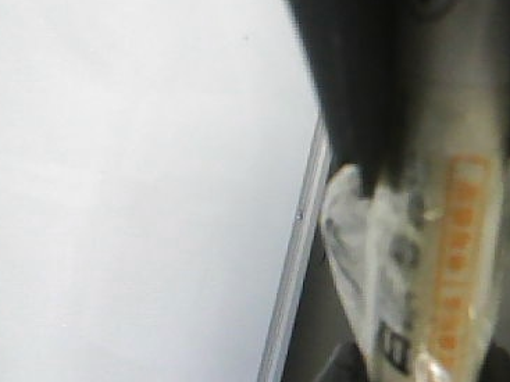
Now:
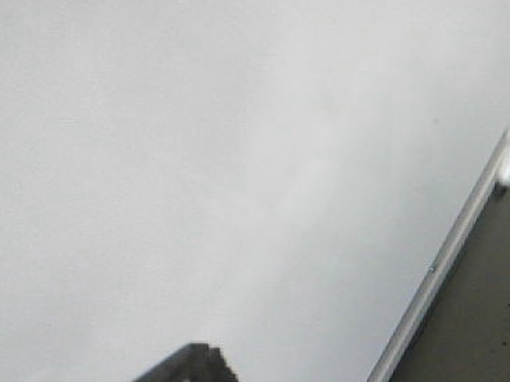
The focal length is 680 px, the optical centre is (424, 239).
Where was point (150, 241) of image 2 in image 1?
out of view
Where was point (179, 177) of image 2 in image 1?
out of view
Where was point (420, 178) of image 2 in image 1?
[247, 115]
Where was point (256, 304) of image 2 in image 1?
[84, 337]
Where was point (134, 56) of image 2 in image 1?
out of view
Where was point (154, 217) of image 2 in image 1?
out of view
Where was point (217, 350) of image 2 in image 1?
on the gripper
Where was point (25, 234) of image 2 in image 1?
out of view
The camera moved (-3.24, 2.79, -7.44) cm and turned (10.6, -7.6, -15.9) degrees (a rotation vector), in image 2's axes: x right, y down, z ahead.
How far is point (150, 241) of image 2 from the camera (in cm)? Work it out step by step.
Match in image 1: out of view, so can't triangulate
Depth by eye ≈ 36.2 cm
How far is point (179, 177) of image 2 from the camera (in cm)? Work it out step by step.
Match in image 1: out of view, so can't triangulate
Depth by eye ≈ 36.7 cm
